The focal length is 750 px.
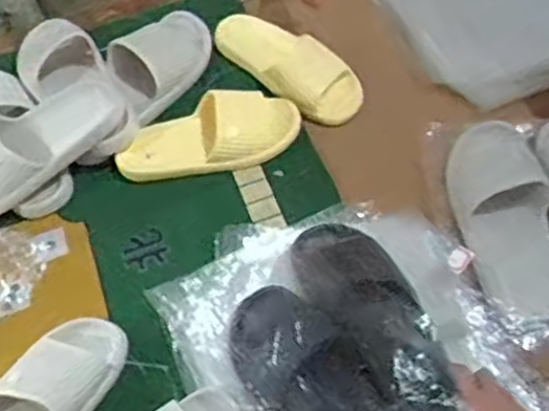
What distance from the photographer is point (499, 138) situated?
2.982 ft

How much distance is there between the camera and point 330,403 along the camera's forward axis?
730mm

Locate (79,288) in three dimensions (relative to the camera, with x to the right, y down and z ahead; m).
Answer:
(-0.231, 0.099, 0.898)

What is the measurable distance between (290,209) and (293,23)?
33.5cm

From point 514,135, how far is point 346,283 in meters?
0.304

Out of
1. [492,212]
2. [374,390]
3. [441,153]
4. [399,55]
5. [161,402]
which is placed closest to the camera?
[374,390]

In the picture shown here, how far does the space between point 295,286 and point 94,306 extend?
24.0 cm

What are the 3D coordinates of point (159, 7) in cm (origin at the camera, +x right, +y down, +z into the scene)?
(-18.8, -32.3, 123.3)

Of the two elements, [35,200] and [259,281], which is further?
[35,200]

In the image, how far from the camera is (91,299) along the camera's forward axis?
0.894 m

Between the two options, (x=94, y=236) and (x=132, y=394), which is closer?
(x=132, y=394)

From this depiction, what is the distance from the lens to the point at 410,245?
2.831 ft

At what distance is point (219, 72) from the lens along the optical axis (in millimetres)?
1076

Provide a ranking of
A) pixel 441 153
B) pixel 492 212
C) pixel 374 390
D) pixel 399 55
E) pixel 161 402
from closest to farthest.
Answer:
pixel 374 390
pixel 161 402
pixel 492 212
pixel 441 153
pixel 399 55

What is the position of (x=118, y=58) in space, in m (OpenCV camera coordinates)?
(-0.213, -0.201, 1.032)

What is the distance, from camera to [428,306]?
31.49 inches

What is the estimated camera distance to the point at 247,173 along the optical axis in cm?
95.0

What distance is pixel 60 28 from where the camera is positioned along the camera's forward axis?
1.073 meters

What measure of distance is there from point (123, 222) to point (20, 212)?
128mm

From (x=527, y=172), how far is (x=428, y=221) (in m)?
0.132

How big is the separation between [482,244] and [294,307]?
265 millimetres

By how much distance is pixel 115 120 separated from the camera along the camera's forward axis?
96.1 centimetres

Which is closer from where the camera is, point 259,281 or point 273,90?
point 259,281
